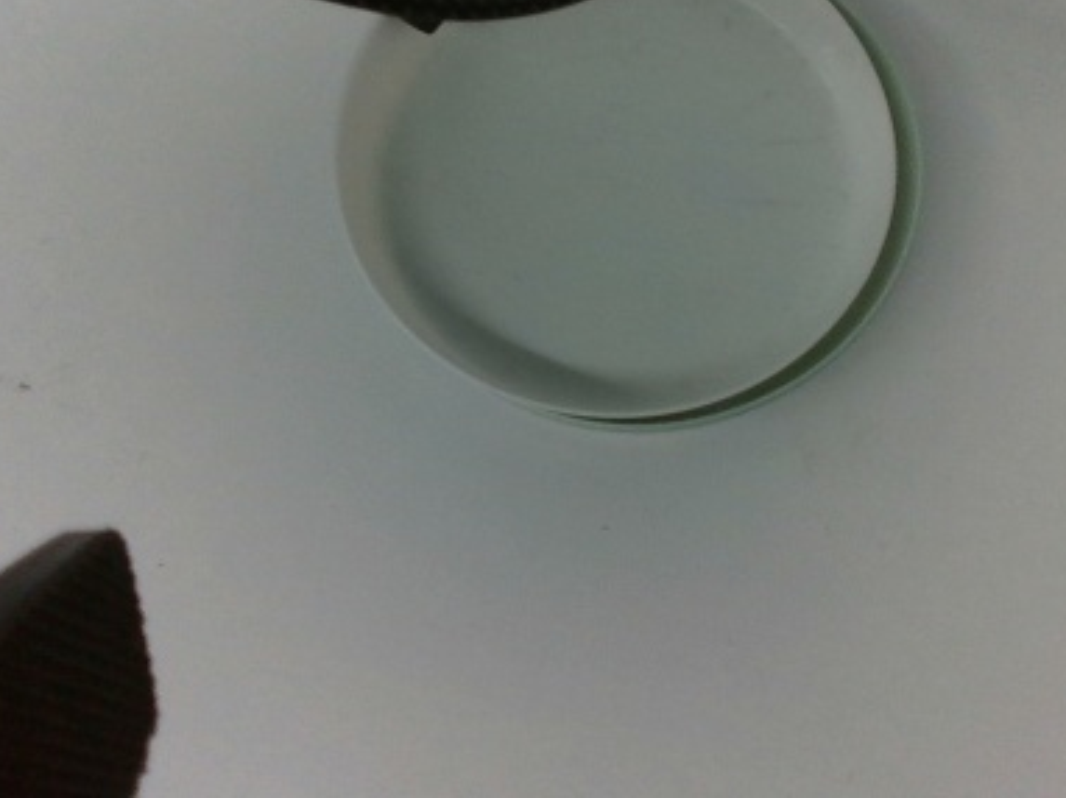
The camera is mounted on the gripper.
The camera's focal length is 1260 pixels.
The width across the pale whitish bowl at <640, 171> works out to 19.0 cm.
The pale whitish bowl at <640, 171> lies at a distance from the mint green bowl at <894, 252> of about 9.1 cm.
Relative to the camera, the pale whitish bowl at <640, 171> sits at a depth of 44.3 cm.
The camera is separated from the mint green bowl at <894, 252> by 41.9 cm.
